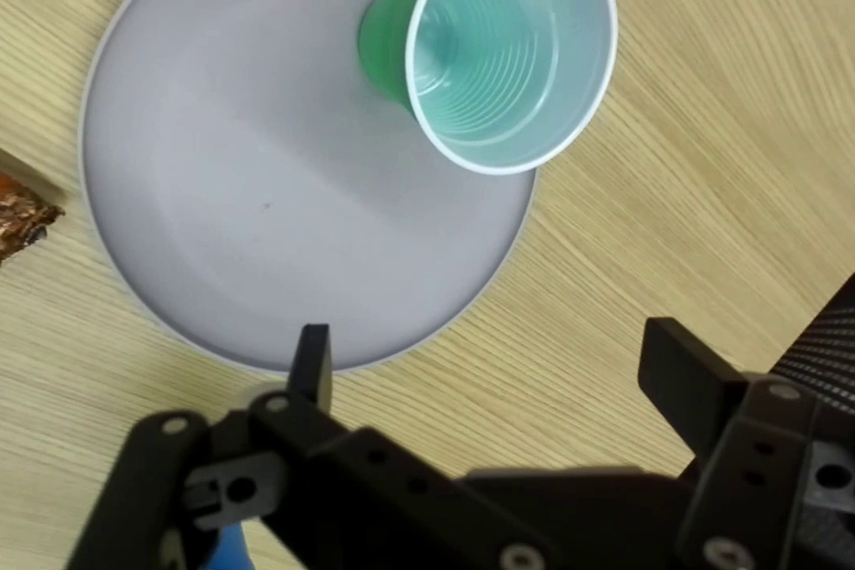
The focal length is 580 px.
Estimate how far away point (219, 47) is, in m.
0.296
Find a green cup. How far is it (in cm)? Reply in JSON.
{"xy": [494, 66], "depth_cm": 29.0}
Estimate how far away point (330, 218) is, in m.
0.350
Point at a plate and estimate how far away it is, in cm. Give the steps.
Position in the image: (286, 214)
Endpoints: (82, 185), (533, 185)
Size in the image = 533 - 82 = 451 px
Actual size ≈ 26.6 cm
Depth = focal length * actual size / size in the image = 580 * 26.6 / 451 = 34.2 cm
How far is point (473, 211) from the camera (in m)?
0.376
